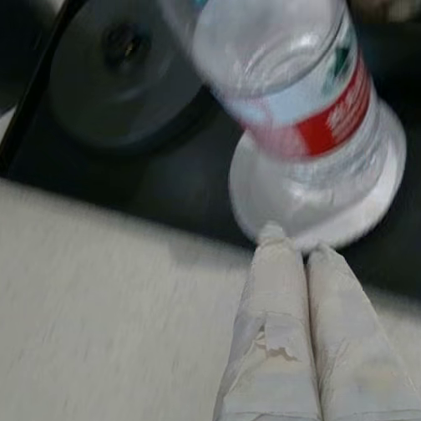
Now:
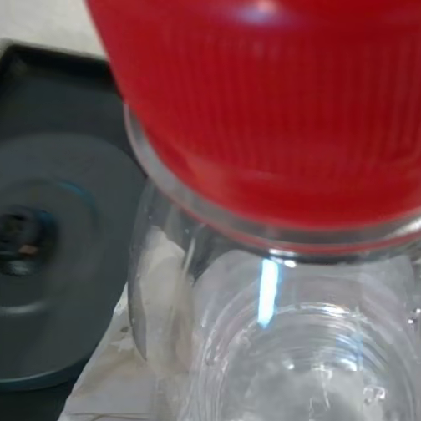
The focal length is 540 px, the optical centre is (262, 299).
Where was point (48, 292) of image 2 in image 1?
[145, 81]
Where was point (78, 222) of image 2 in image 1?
[164, 29]
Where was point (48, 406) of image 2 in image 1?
[151, 162]
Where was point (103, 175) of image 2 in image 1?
out of view
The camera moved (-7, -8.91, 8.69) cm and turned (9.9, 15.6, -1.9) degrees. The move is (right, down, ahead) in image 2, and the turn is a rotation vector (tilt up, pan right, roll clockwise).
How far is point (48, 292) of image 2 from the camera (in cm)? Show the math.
Same point in image 1: (145, 81)
Lens distortion: small
Without the rotation = (145, 81) rotated by (-9.9, -15.6, 1.9) degrees = (-5, 162)
Disparity in y = 162 - 292 = -130 px
Pixels from centre = 162 - 299 = -137 px
Depth = (focal length * move down - pixels from centre * move ahead) / disparity = (540 * (-8.91) - (-137) * 8.69) / (-130) = (-4811.4 - (-1190.53)) / (-130) = -3620.87 / (-130) = 27.9 cm
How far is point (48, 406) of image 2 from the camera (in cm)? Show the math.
Same point in image 1: (151, 162)
Lens distortion: small
Without the rotation = (151, 162) rotated by (-9.9, -15.6, 1.9) degrees = (-6, 244)
Disparity in y = 244 - 406 = -162 px
Pixels from centre = 244 - 299 = -55 px
Depth = (focal length * move down - pixels from centre * move ahead) / disparity = (540 * (-8.91) - (-55) * 8.69) / (-162) = (-4811.4 - (-477.95)) / (-162) = -4333.45 / (-162) = 26.7 cm
